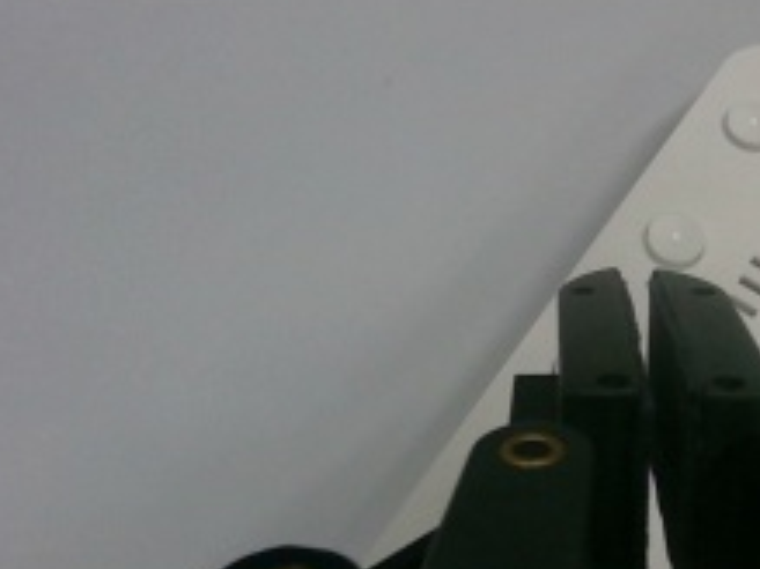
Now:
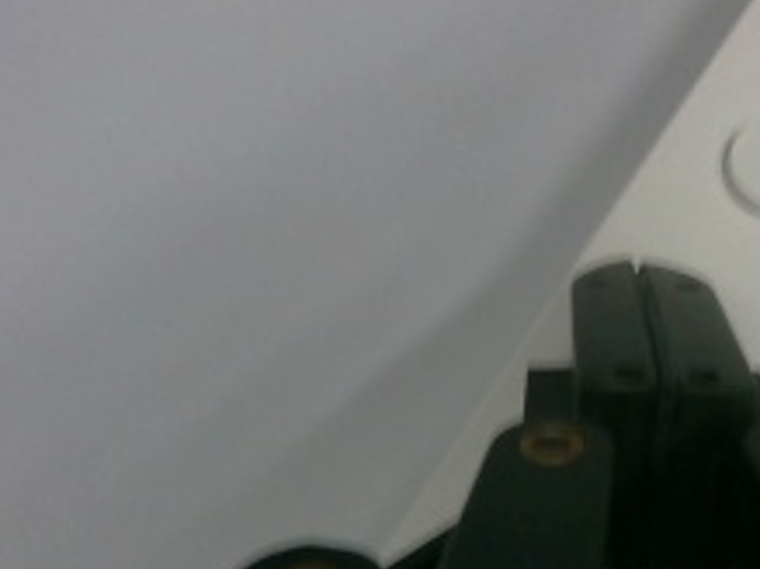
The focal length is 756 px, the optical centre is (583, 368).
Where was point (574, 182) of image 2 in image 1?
[554, 267]
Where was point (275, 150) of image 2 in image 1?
[358, 249]
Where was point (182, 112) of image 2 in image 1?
[298, 227]
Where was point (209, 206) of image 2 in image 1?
[313, 283]
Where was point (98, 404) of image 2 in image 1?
[230, 407]
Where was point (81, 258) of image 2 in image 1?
[225, 315]
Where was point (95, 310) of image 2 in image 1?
[232, 347]
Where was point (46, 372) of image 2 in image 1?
[196, 387]
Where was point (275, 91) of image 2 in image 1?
[359, 214]
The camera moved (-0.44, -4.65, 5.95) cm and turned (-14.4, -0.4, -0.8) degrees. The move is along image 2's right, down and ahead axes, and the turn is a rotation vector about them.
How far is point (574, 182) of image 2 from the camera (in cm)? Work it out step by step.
Same point in image 1: (554, 267)
Lens distortion: small
With the camera's turn undone = (554, 267) rotated by (14.4, 0.4, 0.8) degrees = (560, 62)
Shift in y = 62 - 182 = -120 px
Pixels from centre = 62 - 368 = -306 px
Depth = (focal length * move down - pixels from centre * move ahead) / shift = (756 * (-4.65) - (-306) * 5.95) / (-120) = (-3515.4 - (-1820.7)) / (-120) = -1694.7 / (-120) = 14.1 cm
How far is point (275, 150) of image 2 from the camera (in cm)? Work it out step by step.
Same point in image 1: (358, 249)
Lens distortion: small
With the camera's turn undone = (358, 249) rotated by (14.4, 0.4, 0.8) degrees = (350, 39)
Shift in y = 39 - 150 = -111 px
Pixels from centre = 39 - 368 = -329 px
Depth = (focal length * move down - pixels from centre * move ahead) / shift = (756 * (-4.65) - (-329) * 5.95) / (-111) = (-3515.4 - (-1957.55)) / (-111) = -1557.85 / (-111) = 14.0 cm
